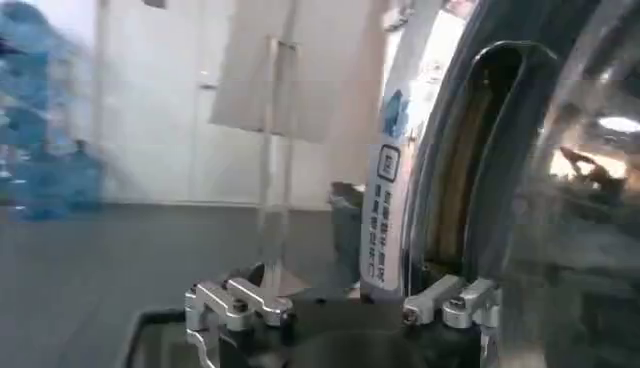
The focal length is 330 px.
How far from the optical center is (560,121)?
0.218 meters

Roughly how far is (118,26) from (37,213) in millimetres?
1429

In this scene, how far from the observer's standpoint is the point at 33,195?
2.099m

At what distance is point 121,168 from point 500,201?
113.65 inches

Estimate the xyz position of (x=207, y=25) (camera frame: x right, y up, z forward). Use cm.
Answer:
(-94.1, 133.1, 265.6)

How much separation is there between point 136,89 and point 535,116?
2885mm

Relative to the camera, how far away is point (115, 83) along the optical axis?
2464mm

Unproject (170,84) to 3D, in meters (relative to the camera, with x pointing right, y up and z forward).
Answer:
(-1.219, 0.841, 2.615)

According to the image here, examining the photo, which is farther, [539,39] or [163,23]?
[163,23]

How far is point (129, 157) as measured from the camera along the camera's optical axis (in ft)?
8.446

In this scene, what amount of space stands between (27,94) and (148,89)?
0.727 metres

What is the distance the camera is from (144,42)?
8.205 ft

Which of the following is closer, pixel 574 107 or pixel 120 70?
pixel 574 107

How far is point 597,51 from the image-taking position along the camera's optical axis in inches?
8.05

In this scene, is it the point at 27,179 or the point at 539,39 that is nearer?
the point at 539,39

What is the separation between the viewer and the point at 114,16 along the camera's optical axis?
7.868 feet

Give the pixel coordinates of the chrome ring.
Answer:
(450,180)

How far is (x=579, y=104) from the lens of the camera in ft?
0.695
